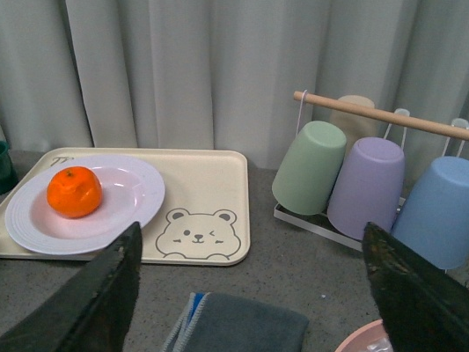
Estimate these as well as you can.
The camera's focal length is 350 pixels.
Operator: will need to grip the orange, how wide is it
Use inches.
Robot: That'd be about 3.0 in.
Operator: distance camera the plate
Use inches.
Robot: 21.7 in.
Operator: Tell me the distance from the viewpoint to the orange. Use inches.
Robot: I'd estimate 19.4 in.
